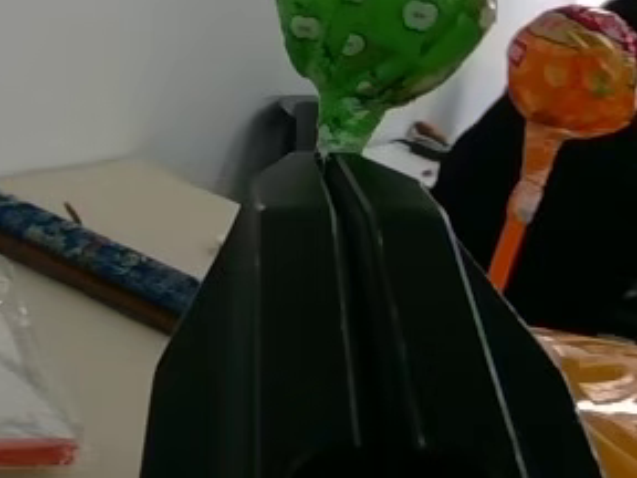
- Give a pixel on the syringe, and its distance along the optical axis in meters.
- I don't see the syringe anywhere in the frame.
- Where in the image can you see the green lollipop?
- (383,12)
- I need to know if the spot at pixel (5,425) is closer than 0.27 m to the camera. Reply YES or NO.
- NO
